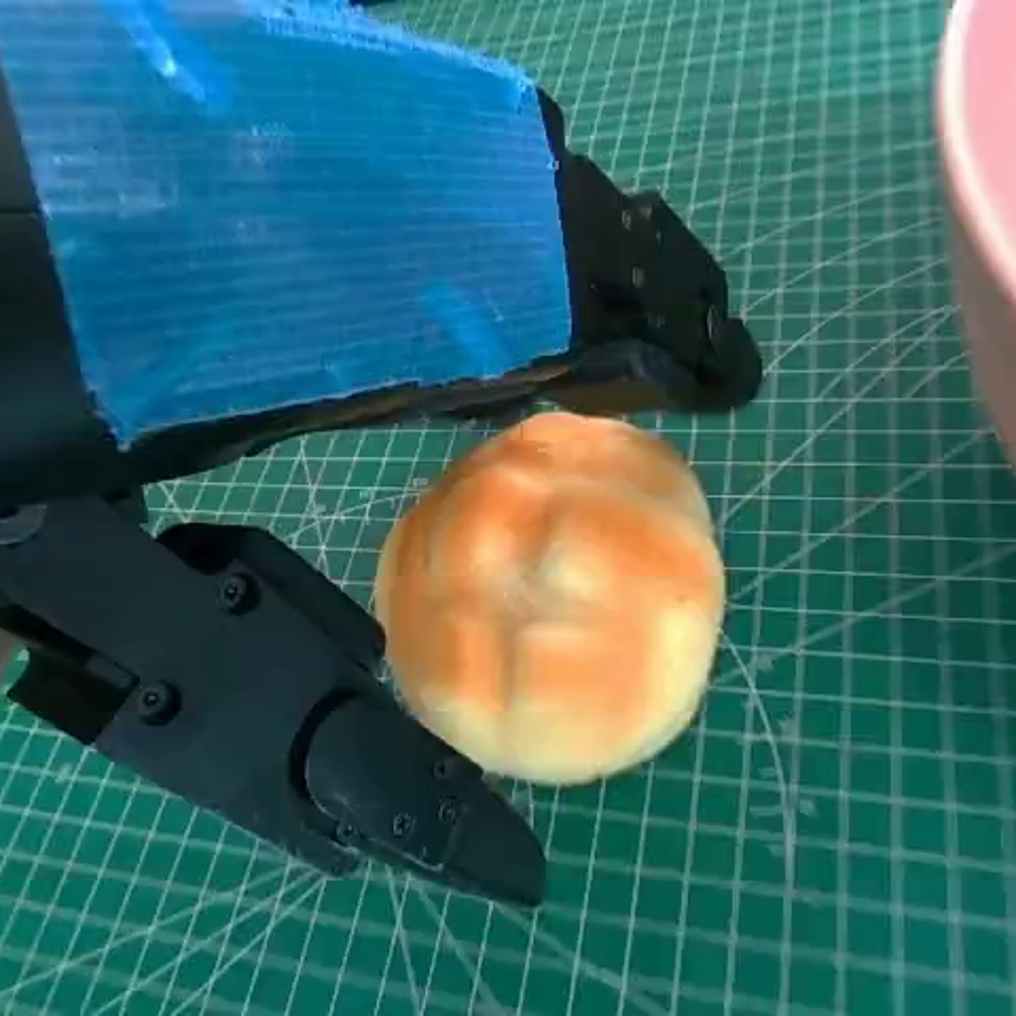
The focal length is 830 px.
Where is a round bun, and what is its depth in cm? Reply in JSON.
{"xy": [553, 593], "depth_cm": 15.0}
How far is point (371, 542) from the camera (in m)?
0.221
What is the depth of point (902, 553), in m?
0.183
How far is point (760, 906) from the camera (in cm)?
15.5
